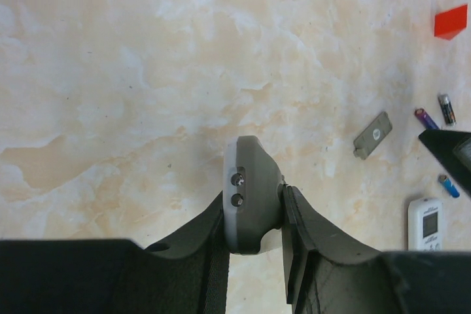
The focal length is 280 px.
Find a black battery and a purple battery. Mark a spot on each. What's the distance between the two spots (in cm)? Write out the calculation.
Black battery: pixel (446, 108), depth ~ 34.8 cm
Purple battery: pixel (426, 118), depth ~ 32.4 cm
Difference in the image plane ~ 4.2 cm
Depth difference = 34.8 - 32.4 = 2.4 cm
Distance = sqrt(difference in the image plane**2 + depth difference**2) = sqrt(4.2**2 + 2.4**2) = 4.8 cm
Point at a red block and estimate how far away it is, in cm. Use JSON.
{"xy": [451, 21], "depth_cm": 31.8}
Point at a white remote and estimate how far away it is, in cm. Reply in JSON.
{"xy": [426, 225], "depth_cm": 31.8}
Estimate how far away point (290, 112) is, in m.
0.24
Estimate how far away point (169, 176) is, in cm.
19.6
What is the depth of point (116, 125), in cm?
17.8
